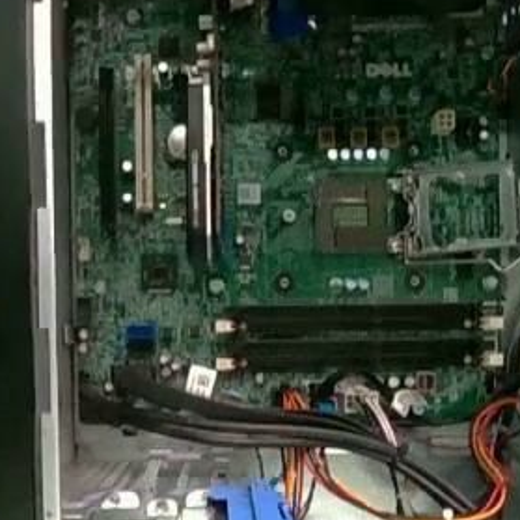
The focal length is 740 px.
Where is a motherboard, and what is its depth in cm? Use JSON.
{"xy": [299, 200], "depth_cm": 42.4}
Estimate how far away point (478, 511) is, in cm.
34.5
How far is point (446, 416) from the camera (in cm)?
42.7
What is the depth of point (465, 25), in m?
0.419
